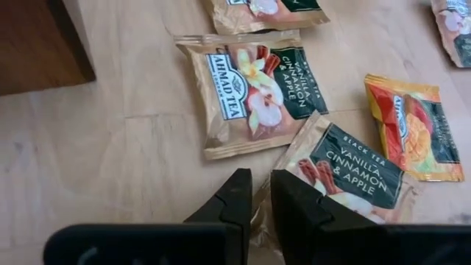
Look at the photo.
What depth direction, closer to the camera or farther from it, takes the brown wooden tray at (40, 40) to the orange-red sachet at (413, 129)?
farther

Does the orange-red sachet at (413, 129) appear to the left of the jaws?
No

If the orange-red sachet at (413, 129) stays put, which way does the brown wooden tray at (40, 40) go to reach it, right or left?
right

As seen in the frame, should the brown wooden tray at (40, 40) be carried up or down to reach the orange-red sachet at (413, 129)?
down

